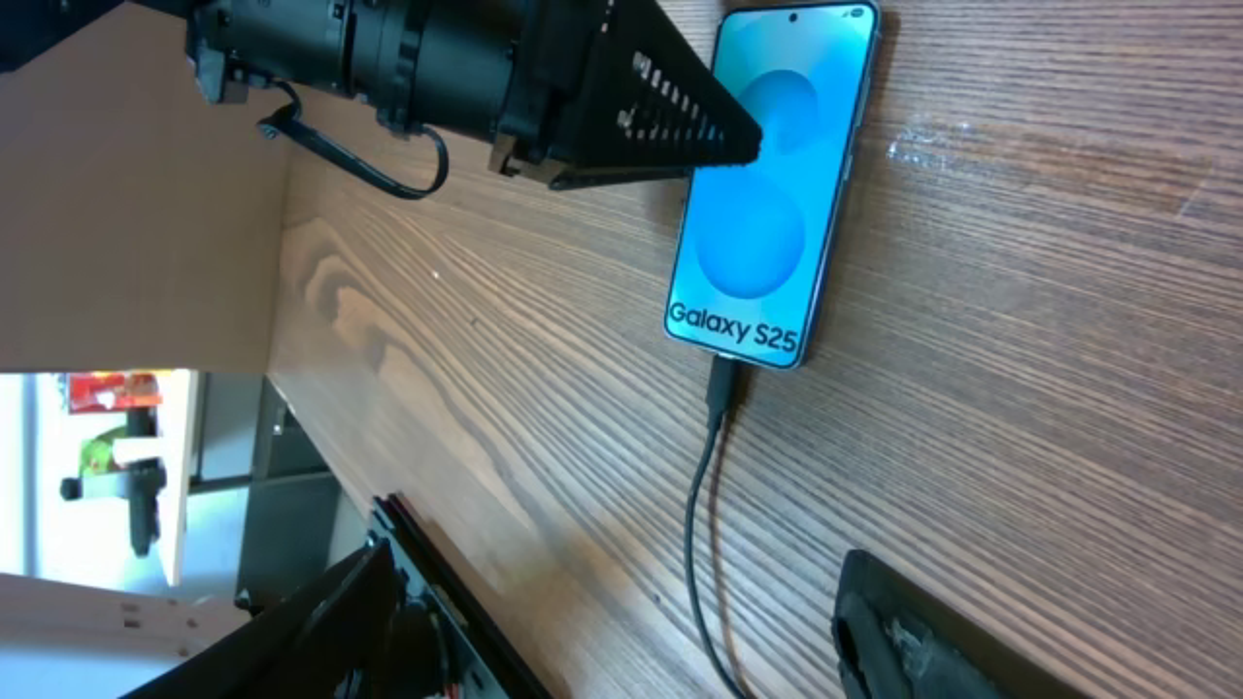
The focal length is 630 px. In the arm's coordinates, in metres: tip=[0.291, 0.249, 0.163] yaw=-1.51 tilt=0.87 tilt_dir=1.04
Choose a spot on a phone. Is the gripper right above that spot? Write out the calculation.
Phone: at (791, 61)
Going straight down, the gripper lands at: (968, 455)
Offset right in the image ~ -0.061 m
Offset up in the image ~ 0.154 m
Image right, in the arm's axes = (cos(yaw), sin(yaw)) = (cos(-1.51), sin(-1.51)) = (0.061, -0.998)
Image up, in the arm's axes = (-sin(yaw), cos(yaw)) = (0.998, 0.061)
Move = offset right * image right + offset up * image up = -0.061 * (0.061, -0.998) + 0.154 * (0.998, 0.061) = (0.150, 0.070) m
Target = tip + move = (0.291, 0.249) + (0.150, 0.070) = (0.441, 0.319) m
Distance to move = sqrt(0.150**2 + 0.070**2) = 0.166 m
Lined up (within 0.02 m)? 0.166 >= 0.02, so no
